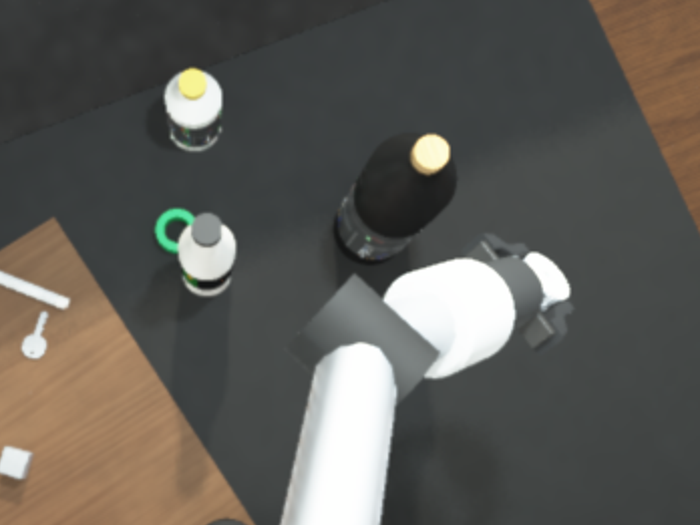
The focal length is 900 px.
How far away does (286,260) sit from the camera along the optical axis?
1.090 meters

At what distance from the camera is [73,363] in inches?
40.41

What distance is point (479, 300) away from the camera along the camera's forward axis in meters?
0.588

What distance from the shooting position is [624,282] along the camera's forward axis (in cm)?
115.0

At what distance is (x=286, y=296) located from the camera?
3.549ft

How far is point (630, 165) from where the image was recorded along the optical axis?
117.9 cm

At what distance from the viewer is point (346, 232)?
3.375ft

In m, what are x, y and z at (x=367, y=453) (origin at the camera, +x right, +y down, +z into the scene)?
(0.008, 0.096, 0.454)

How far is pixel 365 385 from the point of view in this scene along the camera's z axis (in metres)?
0.486

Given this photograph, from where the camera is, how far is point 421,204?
86.1 centimetres
